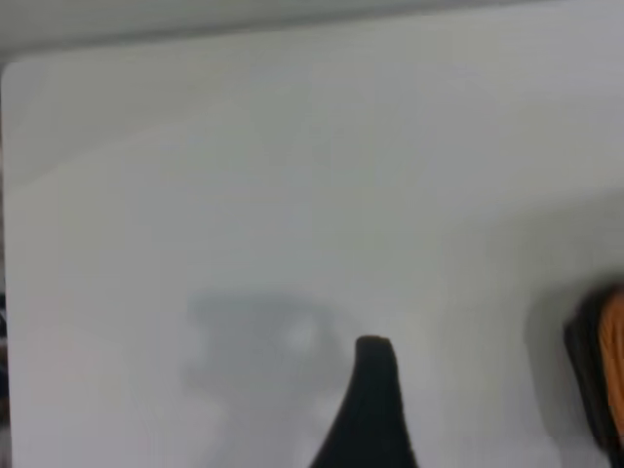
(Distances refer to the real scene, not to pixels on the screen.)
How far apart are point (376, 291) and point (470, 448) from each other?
0.563 feet

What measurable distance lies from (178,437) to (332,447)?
52.5 cm

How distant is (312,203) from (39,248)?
27.6cm

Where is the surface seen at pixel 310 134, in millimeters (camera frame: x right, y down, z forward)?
(-9, -113, 629)

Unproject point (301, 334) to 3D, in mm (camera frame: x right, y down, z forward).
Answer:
(-17, 93, 589)

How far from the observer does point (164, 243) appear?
60.4 cm

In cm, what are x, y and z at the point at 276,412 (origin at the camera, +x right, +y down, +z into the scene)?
(-4.0, 16.5, 57.5)

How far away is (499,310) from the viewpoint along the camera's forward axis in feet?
1.957

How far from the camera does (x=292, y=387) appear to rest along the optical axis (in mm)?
579

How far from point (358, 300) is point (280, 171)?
15.7 centimetres

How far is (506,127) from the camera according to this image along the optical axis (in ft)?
2.078

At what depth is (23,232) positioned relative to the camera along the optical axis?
0.604 meters

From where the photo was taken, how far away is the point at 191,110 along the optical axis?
2.069 ft

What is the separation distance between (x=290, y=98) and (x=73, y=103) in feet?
0.741

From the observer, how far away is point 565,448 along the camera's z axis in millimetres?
572

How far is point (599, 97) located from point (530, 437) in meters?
0.359

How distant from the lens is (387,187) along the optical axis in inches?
24.37

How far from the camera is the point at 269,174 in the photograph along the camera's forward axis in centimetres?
62.0
